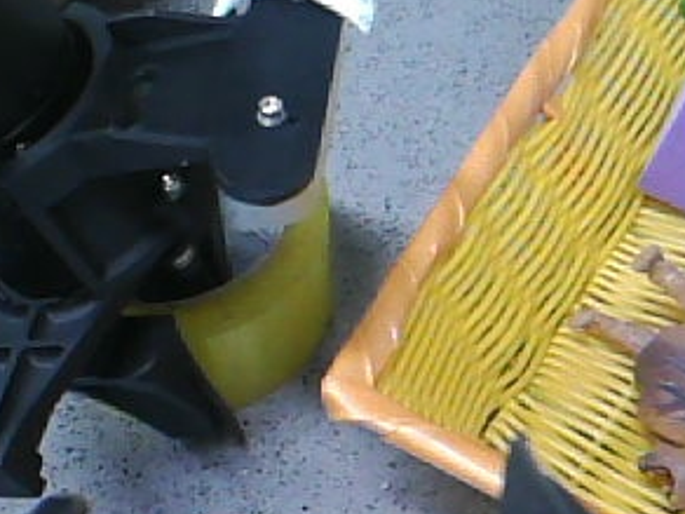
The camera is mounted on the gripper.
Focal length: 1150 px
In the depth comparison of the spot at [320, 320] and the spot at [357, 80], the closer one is the spot at [320, 320].
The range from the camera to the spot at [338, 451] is 38.6 centimeters.
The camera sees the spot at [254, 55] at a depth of 27.8 centimeters.
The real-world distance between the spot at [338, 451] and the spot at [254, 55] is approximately 15.8 centimeters.
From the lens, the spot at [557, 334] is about 39.9 centimeters away.
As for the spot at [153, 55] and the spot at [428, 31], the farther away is the spot at [428, 31].
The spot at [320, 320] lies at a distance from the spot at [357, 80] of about 13.4 centimeters.
